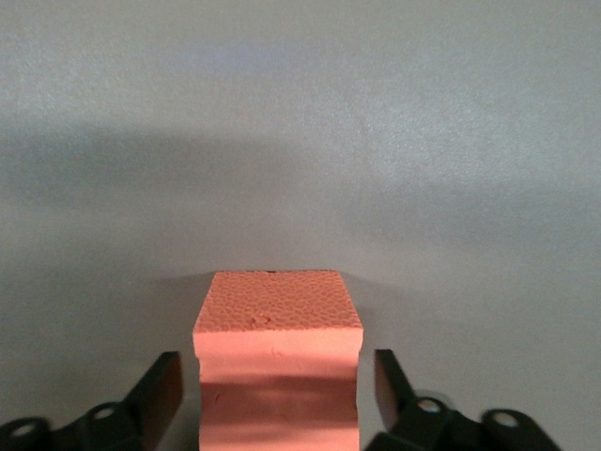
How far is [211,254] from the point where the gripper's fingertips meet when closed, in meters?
0.06

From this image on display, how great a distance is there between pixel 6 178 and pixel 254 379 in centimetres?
14.0

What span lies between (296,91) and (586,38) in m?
0.14

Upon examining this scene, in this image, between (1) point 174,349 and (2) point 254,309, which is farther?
(1) point 174,349

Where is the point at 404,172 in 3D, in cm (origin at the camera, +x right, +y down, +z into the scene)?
(4.8, -2.6, 17.2)

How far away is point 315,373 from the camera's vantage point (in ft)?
0.41

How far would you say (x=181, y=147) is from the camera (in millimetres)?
161

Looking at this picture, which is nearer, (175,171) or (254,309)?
(254,309)

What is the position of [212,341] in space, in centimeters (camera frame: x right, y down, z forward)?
(-3.0, 3.8, 11.9)

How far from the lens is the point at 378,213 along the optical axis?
0.17 m

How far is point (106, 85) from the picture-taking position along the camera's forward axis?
153 mm

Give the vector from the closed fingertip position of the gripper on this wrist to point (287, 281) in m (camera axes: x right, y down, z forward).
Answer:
(0.004, -0.035, 0.001)

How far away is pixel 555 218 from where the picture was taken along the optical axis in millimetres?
183

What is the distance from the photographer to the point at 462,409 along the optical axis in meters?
0.20

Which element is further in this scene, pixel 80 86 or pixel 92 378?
pixel 92 378

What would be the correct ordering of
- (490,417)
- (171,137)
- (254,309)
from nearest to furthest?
(490,417)
(254,309)
(171,137)

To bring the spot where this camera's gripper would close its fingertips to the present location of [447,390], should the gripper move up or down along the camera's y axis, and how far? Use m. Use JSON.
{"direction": "down", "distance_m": 0.031}

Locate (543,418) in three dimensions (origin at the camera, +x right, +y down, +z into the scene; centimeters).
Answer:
(13.9, 11.1, 20.8)

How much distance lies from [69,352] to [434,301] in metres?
0.18

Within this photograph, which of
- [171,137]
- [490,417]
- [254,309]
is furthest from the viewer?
[171,137]

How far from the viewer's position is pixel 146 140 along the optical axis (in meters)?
0.16

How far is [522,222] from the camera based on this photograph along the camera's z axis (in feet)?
0.60

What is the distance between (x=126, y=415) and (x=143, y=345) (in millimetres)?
75

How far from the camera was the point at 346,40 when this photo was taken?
15.7 cm

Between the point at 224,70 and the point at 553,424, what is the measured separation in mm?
261

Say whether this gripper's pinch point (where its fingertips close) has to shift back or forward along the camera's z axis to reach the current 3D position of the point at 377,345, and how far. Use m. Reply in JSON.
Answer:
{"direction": "forward", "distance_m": 0.026}

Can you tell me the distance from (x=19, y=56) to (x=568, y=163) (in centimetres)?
25.3
